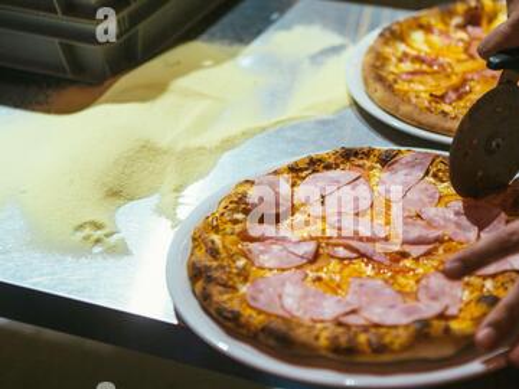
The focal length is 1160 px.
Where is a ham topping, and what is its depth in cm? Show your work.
Pixel: (313, 303)
Edge pixels: (281, 296), (355, 309)
Apparent size = √((355 - 281)² + (309 - 296)²) = 75 px
Real size ≈ 5.8 cm
Distance from the camera = focal length · real size / apparent size = 1160 · 5.8 / 75 = 89.7 cm
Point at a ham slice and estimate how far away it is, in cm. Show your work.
Pixel: (387, 304)
Edge pixels: (348, 291), (440, 313)
Apparent size = √((440 - 348)² + (313 - 291)²) = 95 px
Real size ≈ 7.4 cm
Distance from the camera = focal length · real size / apparent size = 1160 · 7.4 / 95 = 90.4 cm
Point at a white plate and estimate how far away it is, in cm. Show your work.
Pixel: (306, 365)
Edge pixels: (167, 281), (499, 368)
Apparent size = √((499 - 167)² + (368 - 281)²) = 343 px
Real size ≈ 25.6 cm
Distance from the camera = focal length · real size / apparent size = 1160 · 25.6 / 343 = 86.6 cm
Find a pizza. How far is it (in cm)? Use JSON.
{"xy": [352, 258], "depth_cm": 95.8}
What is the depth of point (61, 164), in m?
1.169
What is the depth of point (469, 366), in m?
0.855
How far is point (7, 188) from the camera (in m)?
1.138
